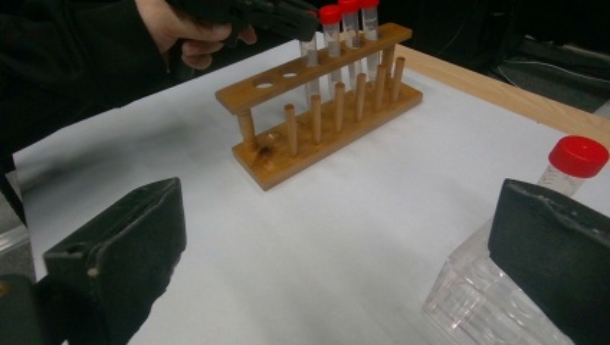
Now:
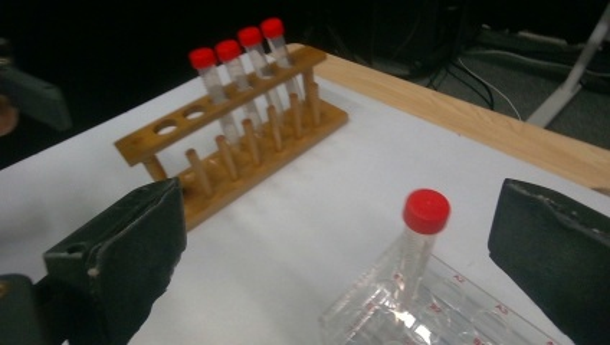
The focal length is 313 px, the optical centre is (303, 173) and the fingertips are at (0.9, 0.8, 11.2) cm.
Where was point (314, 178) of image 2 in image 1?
[392, 150]
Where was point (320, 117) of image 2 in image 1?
[398, 93]
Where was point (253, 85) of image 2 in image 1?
[342, 54]
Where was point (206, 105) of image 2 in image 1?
[299, 67]
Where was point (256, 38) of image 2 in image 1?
[354, 6]
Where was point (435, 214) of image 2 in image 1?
[594, 157]
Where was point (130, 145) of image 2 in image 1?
[231, 95]
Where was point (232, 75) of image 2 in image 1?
[326, 41]
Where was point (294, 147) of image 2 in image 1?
[371, 120]
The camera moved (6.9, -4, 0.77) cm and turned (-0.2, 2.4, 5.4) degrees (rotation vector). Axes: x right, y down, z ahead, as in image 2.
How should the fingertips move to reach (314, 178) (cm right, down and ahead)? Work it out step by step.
Match in image 1: (392, 150)
Lens distortion: small
Without the rotation = (392, 150) rotated by (0.2, -2.4, -5.4) degrees = (375, 142)
Disparity in x = 375 - 314 = 61 px
Pixels from centre = 375 - 303 = 72 px
Depth = (focal length * move right - pixels from centre * move ahead) / disparity = (313 * 6.9 - 72 * 0.77) / 61 = (2159.7 - 55.44) / 61 = 2104.26 / 61 = 34.5 cm
Right of the camera = (x - centre x) * depth / focal length = (314 - 303) * 34.5 / 313 = 1.2 cm
Down from the camera = (y - centre y) * depth / focal length = (178 - 173) * 34.5 / 313 = 0.6 cm
From the fingertips = (right, down, depth) - fingertips = (1.2, 0.6, 34.5) - (0.9, 0.8, 11.2) = (0.3, -0.2, 23.3) cm
Would closing now pinch that exact spot? no
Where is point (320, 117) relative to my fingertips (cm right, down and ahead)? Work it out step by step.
Match in image 1: (398, 93)
Lens distortion: small
Without the rotation = (398, 93) rotated by (0.2, -2.4, -5.4) degrees = (376, 85)
Disparity in x = 376 - 320 = 56 px
Pixels from centre = 376 - 303 = 73 px
Depth = (focal length * move right - pixels from centre * move ahead) / disparity = (313 * 6.9 - 73 * 0.77) / 56 = (2159.7 - 56.21) / 56 = 2103.49 / 56 = 37.6 cm
Right of the camera = (x - centre x) * depth / focal length = (320 - 303) * 37.6 / 313 = 2.0 cm
Down from the camera = (y - centre y) * depth / focal length = (117 - 173) * 37.6 / 313 = -6.7 cm
From the fingertips = (right, down, depth) - fingertips = (2.0, -6.7, 37.6) - (0.9, 0.8, 11.2) = (1.1, -7.5, 26.4) cm
Would closing now pinch that exact spot? no
